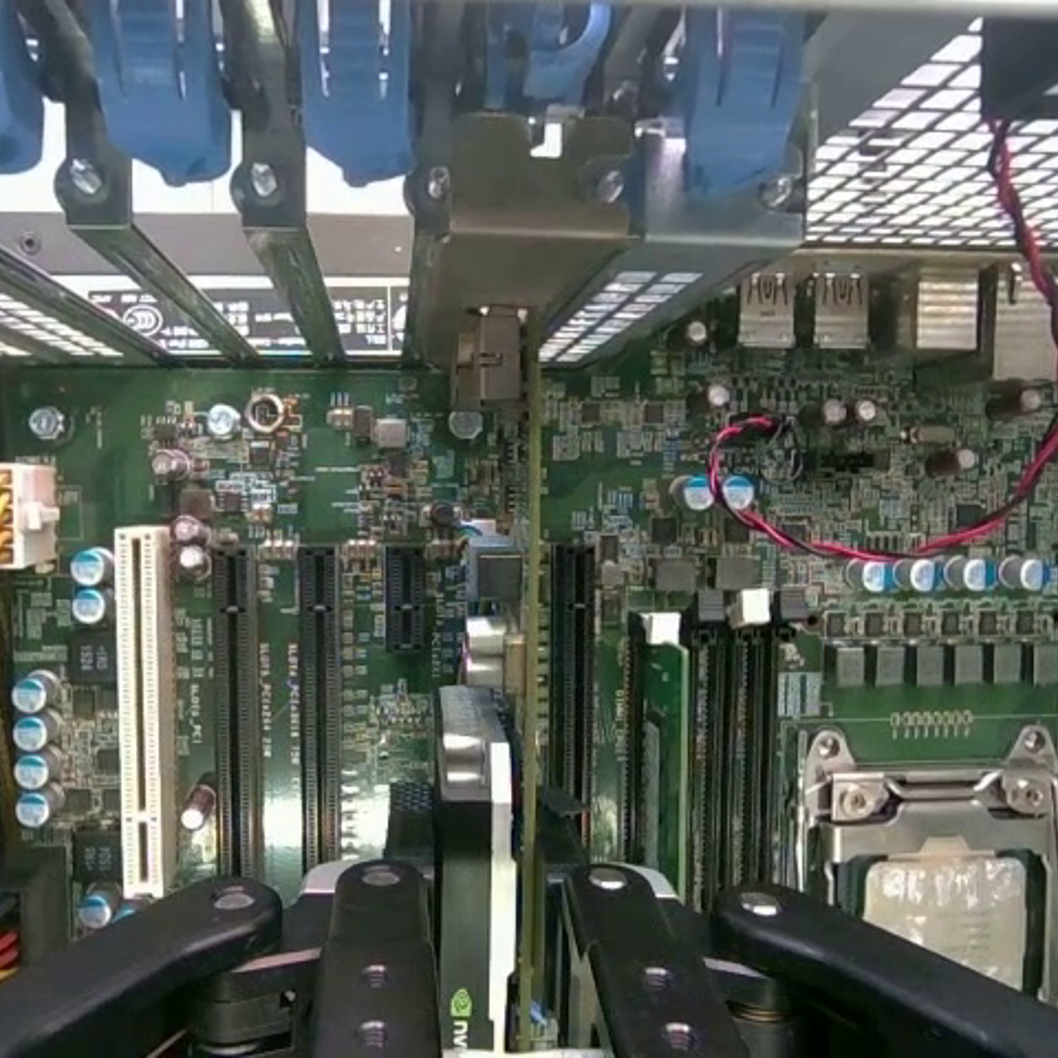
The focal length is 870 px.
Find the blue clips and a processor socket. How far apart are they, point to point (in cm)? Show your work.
Blue clips: pixel (353, 80), depth ~ 8.8 cm
Processor socket: pixel (940, 882), depth ~ 21.9 cm
Difference in the image plane ~ 19.2 cm
Depth difference = 21.9 - 8.8 = 13.1 cm
Total distance = sqrt(difference in the image plane**2 + depth difference**2) = sqrt(19.2**2 + 13.1**2) = 23.2 cm
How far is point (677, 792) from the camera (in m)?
0.207
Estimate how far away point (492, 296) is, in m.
0.131
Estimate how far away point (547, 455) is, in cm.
21.5
